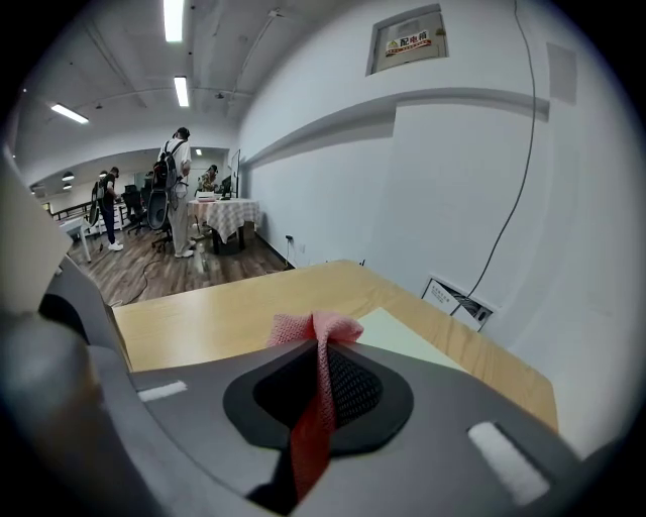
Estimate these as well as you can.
Q: Relative to the camera, is the pink cloth seen at <314, 327> nearer than point <205, 163>?
A. Yes B. No
A: A. Yes
Q: Which one's nearer, point <377, 297> or point <371, 222>?
A. point <377, 297> B. point <371, 222>
A: A. point <377, 297>
Q: Am I right that point <315, 190> is closer to the camera than point <418, 326>, or not?
A. Yes B. No
A: B. No
Q: Depth estimate for point <251, 166>, please.
A. 2.55 m B. 3.92 m
A: A. 2.55 m
